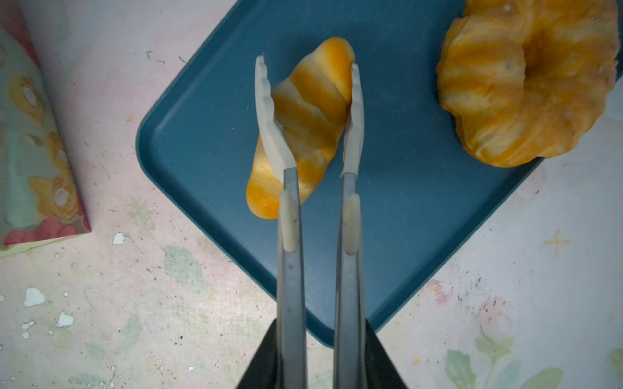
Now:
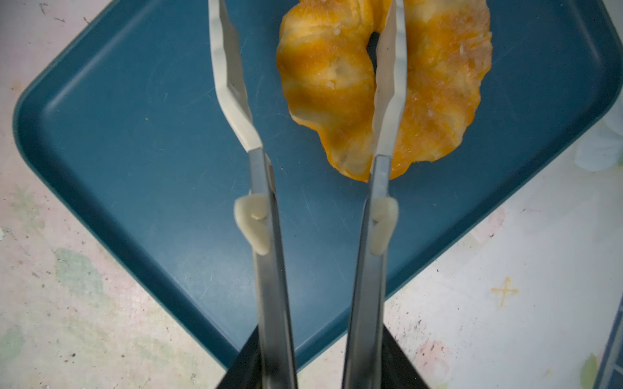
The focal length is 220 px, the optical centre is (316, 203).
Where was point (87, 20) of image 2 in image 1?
[182, 60]
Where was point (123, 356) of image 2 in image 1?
[221, 335]
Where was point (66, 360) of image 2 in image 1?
[175, 342]
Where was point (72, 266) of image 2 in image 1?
[177, 260]
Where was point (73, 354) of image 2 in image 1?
[181, 337]
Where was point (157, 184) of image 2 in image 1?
[243, 181]
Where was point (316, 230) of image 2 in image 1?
[379, 204]
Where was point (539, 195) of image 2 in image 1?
[577, 149]
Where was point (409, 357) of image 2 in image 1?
[474, 313]
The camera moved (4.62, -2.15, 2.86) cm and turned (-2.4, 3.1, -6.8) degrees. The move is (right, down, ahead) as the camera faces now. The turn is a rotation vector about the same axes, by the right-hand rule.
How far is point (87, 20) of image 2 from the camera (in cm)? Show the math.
In image 1: (182, 60)
Lens distortion: small, but non-square pixels can throw off triangulation
Depth ≈ 15.2 cm
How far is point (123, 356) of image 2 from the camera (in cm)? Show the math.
In image 1: (221, 335)
Lens distortion: small, but non-square pixels can throw off triangulation
Depth ≈ 18.5 cm
